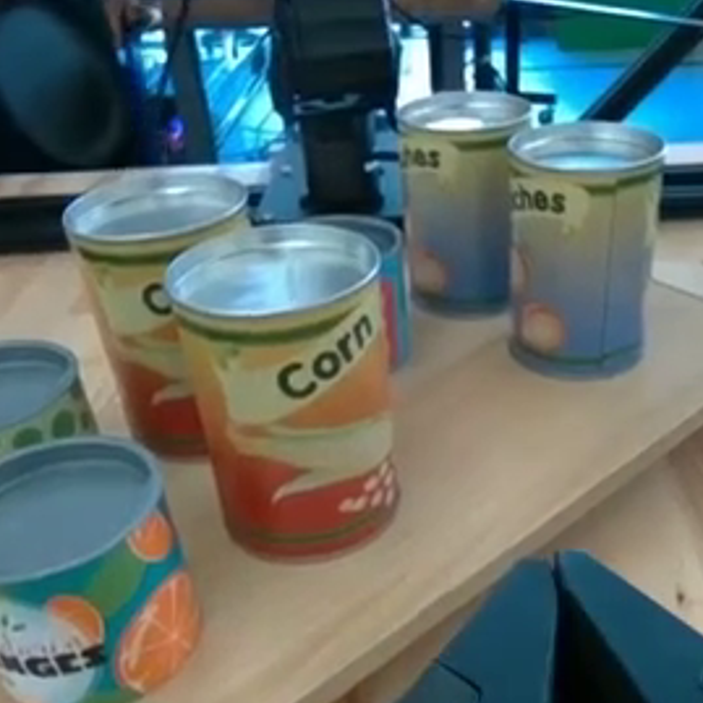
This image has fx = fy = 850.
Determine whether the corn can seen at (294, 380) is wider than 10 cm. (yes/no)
No.
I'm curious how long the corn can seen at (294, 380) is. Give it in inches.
It's 4.5 in long.
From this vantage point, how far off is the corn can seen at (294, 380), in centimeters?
It's about 25.7 cm away.
